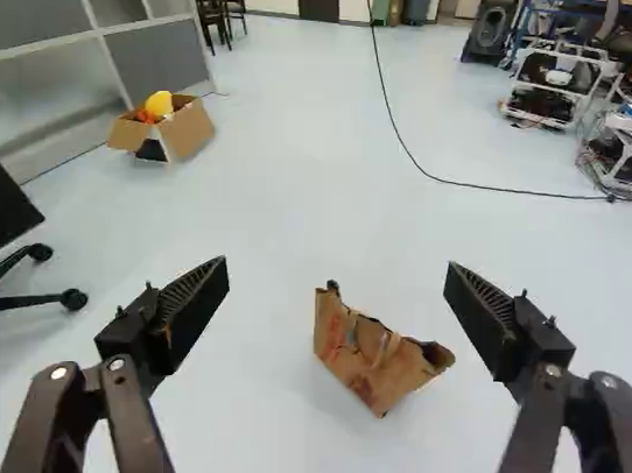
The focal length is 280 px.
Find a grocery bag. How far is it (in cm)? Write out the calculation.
Location: (380, 365)
Endpoints: (314, 325), (420, 387)
Span in the image = sqrt((420 - 314)^2 + (387 - 325)^2) = 123 px
Physical span: about 32.4 cm
Distance from the camera = focal length * physical span / span in the image = 280 * 32.4 / 123 = 73.8 cm
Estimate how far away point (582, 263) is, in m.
1.24
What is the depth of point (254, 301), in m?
1.06
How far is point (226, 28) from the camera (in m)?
4.03
